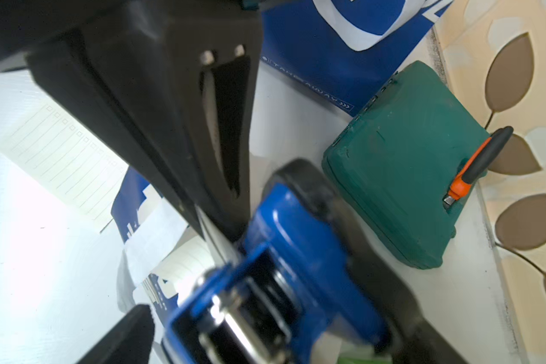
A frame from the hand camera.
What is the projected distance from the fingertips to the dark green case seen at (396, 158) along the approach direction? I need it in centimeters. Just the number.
28.5
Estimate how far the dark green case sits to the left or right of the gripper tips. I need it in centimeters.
right 17.4
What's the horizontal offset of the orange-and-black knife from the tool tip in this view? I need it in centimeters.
right 29.9
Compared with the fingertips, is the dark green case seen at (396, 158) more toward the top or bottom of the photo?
top
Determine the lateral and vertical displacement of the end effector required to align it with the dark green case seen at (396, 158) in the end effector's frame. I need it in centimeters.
right 17.4; down 8.6
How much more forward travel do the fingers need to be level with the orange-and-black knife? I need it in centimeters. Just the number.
28.7
